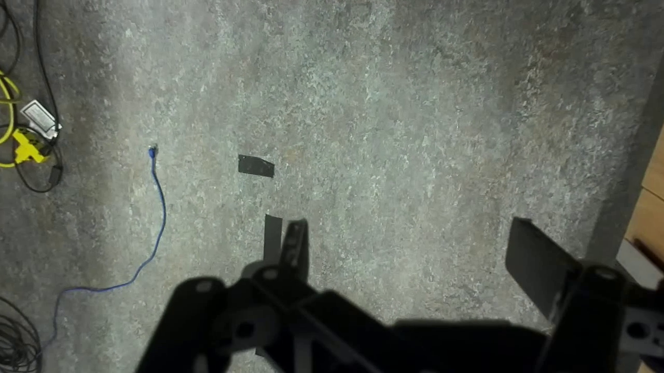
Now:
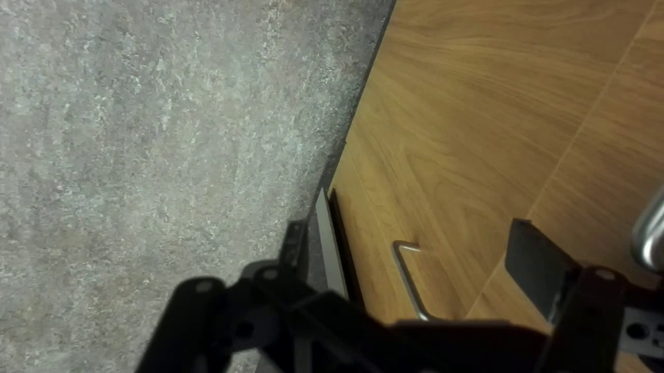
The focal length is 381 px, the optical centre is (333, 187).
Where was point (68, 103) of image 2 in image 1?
[351, 186]
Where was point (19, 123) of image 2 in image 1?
[316, 207]
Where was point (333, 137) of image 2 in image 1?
[608, 181]
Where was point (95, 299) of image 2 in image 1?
hidden
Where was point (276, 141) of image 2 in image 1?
[541, 193]
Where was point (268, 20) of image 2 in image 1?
[528, 80]
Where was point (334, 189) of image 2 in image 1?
[639, 241]
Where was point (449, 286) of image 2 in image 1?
out of view
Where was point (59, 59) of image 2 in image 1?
[345, 152]
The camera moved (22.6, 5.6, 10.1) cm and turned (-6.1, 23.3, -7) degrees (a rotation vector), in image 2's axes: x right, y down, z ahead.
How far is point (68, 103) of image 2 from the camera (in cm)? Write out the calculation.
Match in image 1: (351, 186)
Lens distortion: small
With the camera's turn undone = (351, 186) rotated by (6.1, -23.3, 7) degrees = (192, 136)
Parallax in x = 192 - 68 = 124 px
Pixels from centre = 192 - 333 = -141 px
Depth = (focal length · move right - pixels from centre · move ahead) / parallax = (381 · 22.6 - (-141) · 10.1) / 124 = (8610.6 - (-1424.1)) / 124 = 10034.7 / 124 = 80.9 cm
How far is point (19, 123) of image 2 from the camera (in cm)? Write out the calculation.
Match in image 1: (316, 207)
Lens distortion: small
With the camera's turn undone = (316, 207) rotated by (6.1, -23.3, 7) degrees = (149, 153)
Parallax in x = 149 - 19 = 130 px
Pixels from centre = 149 - 333 = -184 px
Depth = (focal length · move right - pixels from centre · move ahead) / parallax = (381 · 22.6 - (-184) · 10.1) / 130 = (8610.6 - (-1858.4)) / 130 = 10469 / 130 = 80.5 cm
